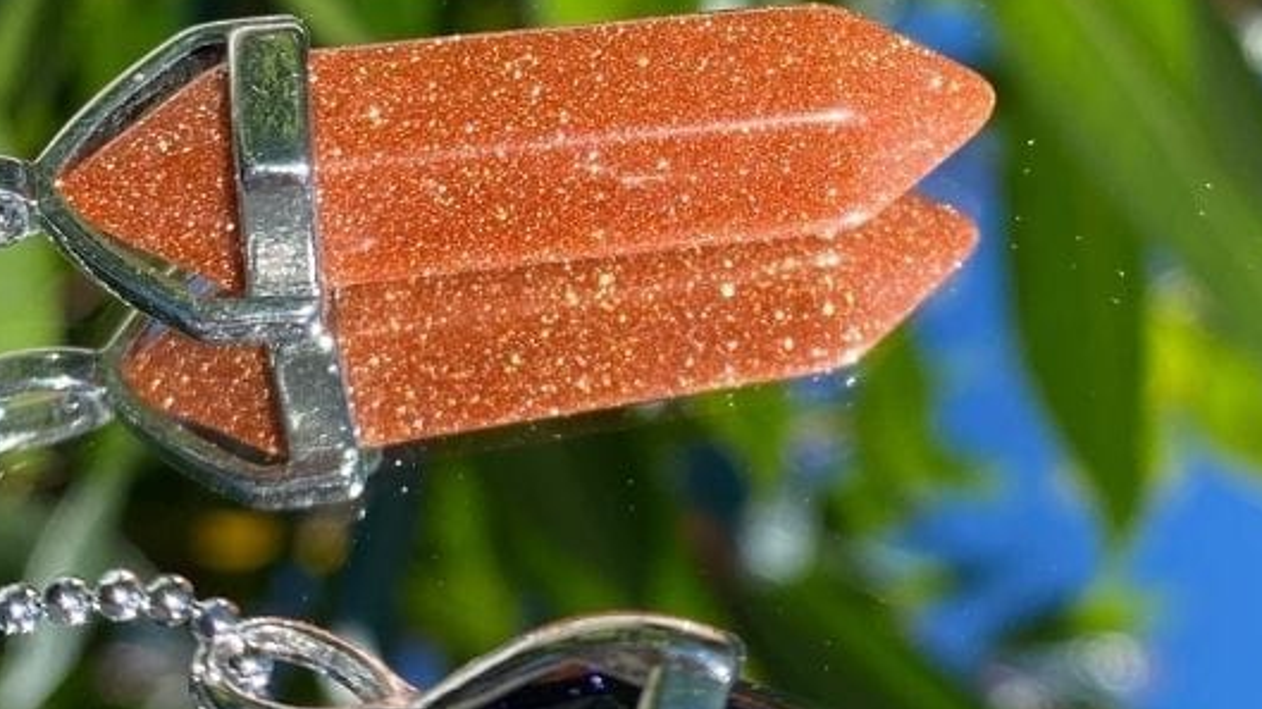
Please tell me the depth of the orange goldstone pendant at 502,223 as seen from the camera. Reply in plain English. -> The orange goldstone pendant at 502,223 appears at a camera distance of 137 mm.
